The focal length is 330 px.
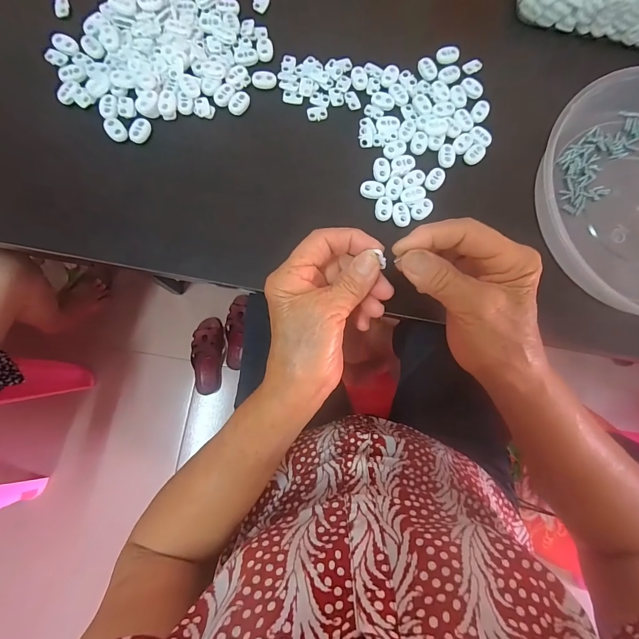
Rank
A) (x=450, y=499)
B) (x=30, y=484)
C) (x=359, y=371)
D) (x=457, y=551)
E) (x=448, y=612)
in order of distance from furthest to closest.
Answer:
(x=30, y=484) → (x=359, y=371) → (x=450, y=499) → (x=457, y=551) → (x=448, y=612)

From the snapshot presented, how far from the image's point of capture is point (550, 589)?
0.689ft

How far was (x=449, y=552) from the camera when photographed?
0.702 feet

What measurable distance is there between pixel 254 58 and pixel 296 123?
0.245 feet

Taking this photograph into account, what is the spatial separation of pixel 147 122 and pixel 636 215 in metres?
0.467

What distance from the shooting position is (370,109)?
1.042 ft

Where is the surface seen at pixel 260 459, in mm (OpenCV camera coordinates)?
(-43, 102, 243)

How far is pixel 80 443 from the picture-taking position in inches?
41.20

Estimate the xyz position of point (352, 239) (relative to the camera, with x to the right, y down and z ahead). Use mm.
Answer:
(22, -54, 224)

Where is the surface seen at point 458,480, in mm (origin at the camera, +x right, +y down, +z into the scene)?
(137, 158, 327)

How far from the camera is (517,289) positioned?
20.1 cm

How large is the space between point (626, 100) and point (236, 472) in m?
0.497

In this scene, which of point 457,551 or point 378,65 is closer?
point 457,551

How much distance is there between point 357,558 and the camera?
0.221m

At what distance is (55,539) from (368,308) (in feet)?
6.298

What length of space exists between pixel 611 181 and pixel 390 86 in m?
0.234

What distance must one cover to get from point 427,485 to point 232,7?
491mm

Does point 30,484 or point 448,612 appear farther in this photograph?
point 30,484

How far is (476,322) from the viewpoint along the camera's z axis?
7.98 inches

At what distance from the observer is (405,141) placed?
312mm

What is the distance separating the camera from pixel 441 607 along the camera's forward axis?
18.6 centimetres

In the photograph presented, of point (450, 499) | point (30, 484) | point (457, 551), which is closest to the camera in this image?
point (457, 551)

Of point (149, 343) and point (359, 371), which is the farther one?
point (149, 343)
